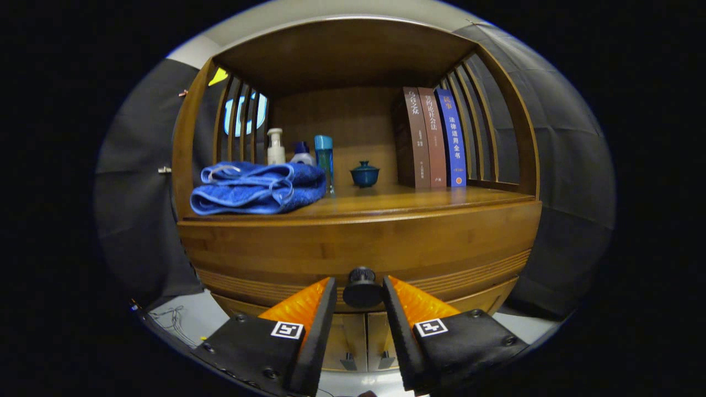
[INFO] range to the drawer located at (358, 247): 6.6 inches
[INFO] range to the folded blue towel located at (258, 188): 7.3 inches
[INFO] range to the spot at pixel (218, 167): 8.2 inches
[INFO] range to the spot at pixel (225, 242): 6.5 inches
